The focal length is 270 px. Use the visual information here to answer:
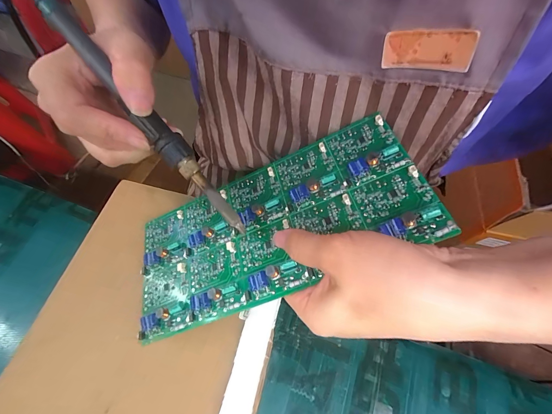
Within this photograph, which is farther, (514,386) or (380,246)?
(514,386)

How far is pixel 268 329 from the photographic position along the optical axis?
0.215 m

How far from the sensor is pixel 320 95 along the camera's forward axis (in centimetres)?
20.5

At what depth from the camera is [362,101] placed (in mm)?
206

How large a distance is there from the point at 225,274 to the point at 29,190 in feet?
0.798

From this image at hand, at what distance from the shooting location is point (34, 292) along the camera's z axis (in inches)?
9.28

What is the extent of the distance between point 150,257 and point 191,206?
0.181 ft

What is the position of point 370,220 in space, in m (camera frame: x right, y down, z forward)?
(0.062, 0.009, 0.174)

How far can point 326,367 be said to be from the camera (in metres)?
0.212

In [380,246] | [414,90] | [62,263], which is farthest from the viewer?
[62,263]

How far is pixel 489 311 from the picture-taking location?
0.109m

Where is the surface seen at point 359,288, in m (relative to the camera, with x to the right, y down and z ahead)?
(0.040, 0.039, 0.128)

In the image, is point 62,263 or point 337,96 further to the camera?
point 62,263

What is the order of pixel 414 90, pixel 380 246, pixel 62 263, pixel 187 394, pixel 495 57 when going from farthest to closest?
pixel 62 263, pixel 187 394, pixel 414 90, pixel 495 57, pixel 380 246

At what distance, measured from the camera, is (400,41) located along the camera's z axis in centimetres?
16.5

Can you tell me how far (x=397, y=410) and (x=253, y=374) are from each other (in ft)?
0.364

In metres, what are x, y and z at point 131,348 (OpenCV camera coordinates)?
(-0.117, 0.115, 0.218)

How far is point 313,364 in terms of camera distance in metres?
0.213

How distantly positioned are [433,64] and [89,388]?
332 mm

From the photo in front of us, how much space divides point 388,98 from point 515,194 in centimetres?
59.2

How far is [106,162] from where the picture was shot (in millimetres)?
187

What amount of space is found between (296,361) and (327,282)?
10.0 cm

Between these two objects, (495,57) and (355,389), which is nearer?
(495,57)
